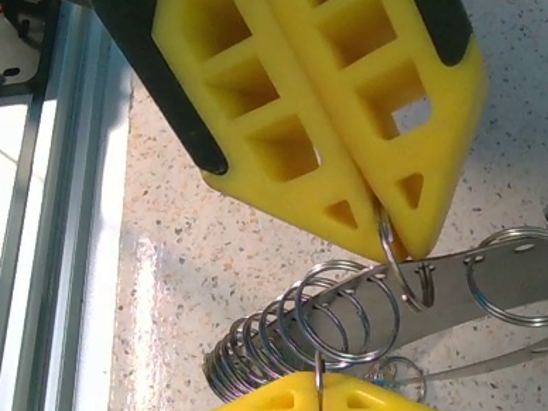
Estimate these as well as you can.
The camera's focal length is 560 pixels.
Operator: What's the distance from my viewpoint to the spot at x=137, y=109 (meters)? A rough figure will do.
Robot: roughly 0.33m
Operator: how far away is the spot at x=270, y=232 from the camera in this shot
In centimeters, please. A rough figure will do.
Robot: roughly 28cm
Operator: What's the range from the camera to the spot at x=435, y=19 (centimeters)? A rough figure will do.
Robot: roughly 8cm
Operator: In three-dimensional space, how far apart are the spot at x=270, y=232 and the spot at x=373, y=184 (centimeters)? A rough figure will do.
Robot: roughly 20cm
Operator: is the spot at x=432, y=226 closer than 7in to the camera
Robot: yes
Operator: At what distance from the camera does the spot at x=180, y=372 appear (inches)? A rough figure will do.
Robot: roughly 10in
